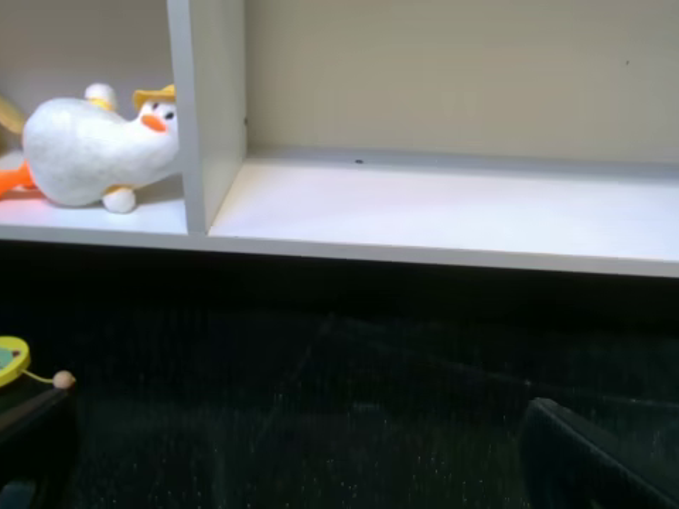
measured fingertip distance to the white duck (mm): 272
